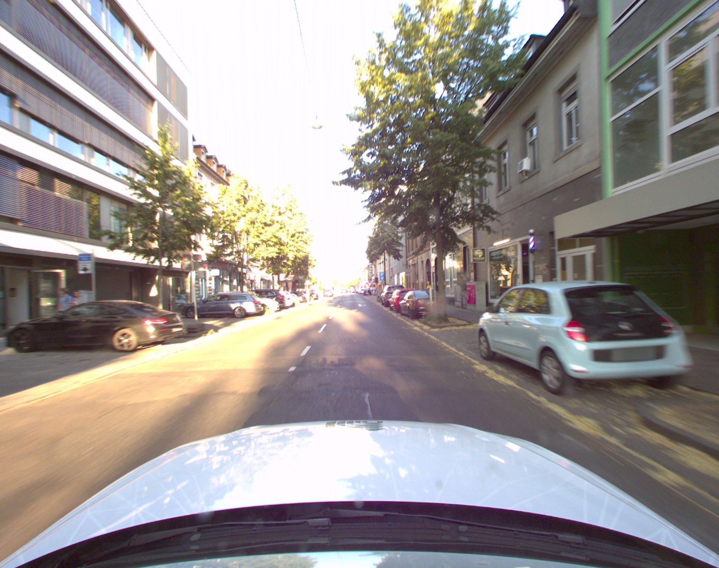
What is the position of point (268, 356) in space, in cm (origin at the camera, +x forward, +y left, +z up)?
(829, 216, -169)

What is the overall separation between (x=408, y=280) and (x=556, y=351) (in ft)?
123

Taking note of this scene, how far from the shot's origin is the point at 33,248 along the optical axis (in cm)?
1310

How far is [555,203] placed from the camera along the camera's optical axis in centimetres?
1201

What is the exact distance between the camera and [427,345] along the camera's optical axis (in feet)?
31.1

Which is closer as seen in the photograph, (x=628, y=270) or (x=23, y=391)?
(x=23, y=391)

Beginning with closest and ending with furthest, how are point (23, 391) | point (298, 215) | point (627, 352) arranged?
point (627, 352) → point (23, 391) → point (298, 215)

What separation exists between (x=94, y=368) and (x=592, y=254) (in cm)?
1341

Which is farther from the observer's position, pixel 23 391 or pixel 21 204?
pixel 21 204

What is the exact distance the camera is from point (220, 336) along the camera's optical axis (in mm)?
12939

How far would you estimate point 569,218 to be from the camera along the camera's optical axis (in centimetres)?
895

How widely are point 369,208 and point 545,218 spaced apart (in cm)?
620

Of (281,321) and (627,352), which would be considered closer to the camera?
(627,352)

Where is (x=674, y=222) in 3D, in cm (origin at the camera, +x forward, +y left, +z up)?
(849, -735, 141)

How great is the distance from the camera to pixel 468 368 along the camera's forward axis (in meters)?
6.77

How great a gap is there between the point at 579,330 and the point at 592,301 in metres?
1.74

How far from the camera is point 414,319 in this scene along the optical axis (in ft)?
56.7

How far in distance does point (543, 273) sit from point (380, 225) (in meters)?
26.6

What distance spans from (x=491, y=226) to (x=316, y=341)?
11307mm

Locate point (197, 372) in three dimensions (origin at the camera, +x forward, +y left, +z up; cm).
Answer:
(682, 319, -172)

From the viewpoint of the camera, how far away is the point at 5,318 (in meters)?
13.2

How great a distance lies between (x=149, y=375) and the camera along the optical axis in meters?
6.74

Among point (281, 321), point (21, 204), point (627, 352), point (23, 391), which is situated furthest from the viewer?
point (281, 321)
